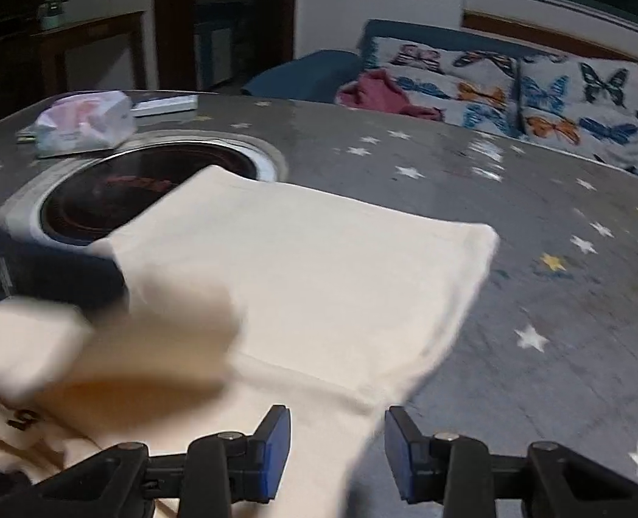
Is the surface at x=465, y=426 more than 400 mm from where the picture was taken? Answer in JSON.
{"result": false}

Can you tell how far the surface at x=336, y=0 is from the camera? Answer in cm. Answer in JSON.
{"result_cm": 192.2}

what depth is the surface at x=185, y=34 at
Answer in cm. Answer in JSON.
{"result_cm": 245.7}

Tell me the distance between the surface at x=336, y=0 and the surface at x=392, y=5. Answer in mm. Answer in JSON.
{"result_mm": 270}

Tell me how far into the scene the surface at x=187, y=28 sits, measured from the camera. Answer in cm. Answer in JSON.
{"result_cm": 246.1}

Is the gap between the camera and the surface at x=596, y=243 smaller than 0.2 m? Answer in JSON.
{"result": false}

